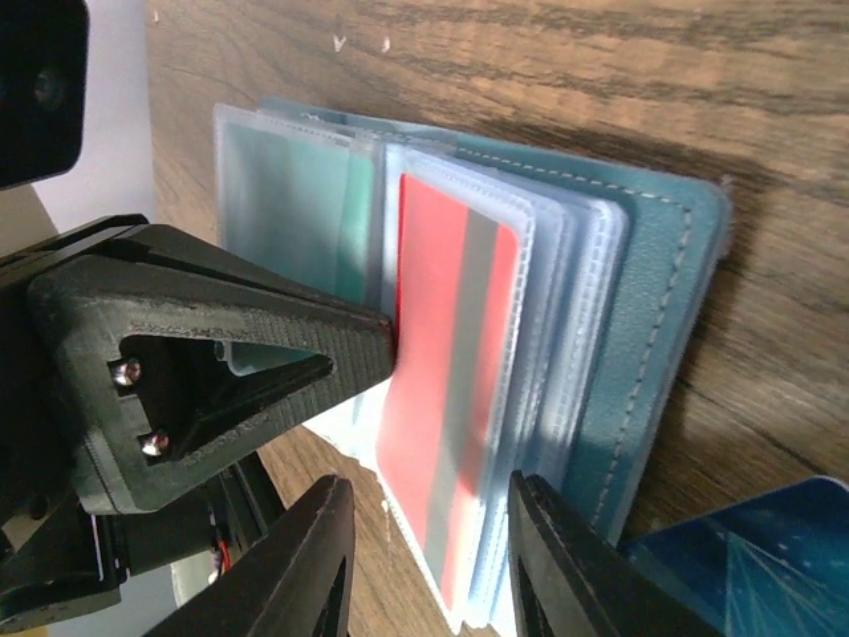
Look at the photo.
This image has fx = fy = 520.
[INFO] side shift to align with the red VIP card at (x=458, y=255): Right: 0.5 centimeters.
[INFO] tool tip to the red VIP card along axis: 2.4 centimeters.
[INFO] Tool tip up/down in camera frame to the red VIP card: Up.
